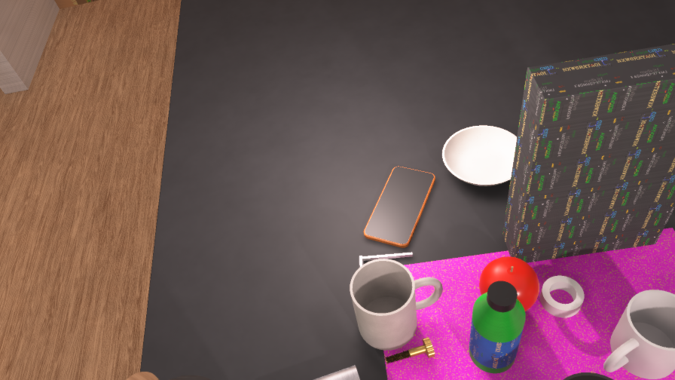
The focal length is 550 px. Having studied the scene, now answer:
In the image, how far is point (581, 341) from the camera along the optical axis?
670 millimetres

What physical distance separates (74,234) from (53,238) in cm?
7.6

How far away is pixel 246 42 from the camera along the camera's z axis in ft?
3.92

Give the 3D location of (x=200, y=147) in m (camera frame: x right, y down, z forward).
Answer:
(-0.248, -0.077, 0.995)

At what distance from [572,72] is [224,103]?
692 millimetres

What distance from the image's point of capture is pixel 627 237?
0.72 m

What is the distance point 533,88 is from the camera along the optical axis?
555 millimetres

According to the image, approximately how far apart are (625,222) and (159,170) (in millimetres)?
1658

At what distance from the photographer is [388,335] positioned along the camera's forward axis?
66.3 centimetres

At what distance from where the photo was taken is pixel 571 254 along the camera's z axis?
74.2 centimetres

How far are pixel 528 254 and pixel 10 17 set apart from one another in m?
2.55

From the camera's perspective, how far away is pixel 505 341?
592 millimetres

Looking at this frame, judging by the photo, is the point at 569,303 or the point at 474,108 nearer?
the point at 569,303

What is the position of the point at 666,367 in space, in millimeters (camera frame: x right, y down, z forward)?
(362, 196, 604)

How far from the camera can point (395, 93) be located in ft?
3.34

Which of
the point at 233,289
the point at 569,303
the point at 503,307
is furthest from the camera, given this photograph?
the point at 233,289

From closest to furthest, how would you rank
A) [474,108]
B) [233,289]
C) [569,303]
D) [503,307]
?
[503,307] → [569,303] → [233,289] → [474,108]

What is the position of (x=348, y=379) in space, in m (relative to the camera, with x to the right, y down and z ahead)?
(0.013, 0.226, 0.654)

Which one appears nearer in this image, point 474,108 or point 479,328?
point 479,328

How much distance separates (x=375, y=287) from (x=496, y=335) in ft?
0.60

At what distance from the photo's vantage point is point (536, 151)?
0.58 metres

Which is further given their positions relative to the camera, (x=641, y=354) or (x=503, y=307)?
(x=641, y=354)

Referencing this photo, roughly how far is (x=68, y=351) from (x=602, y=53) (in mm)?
1549
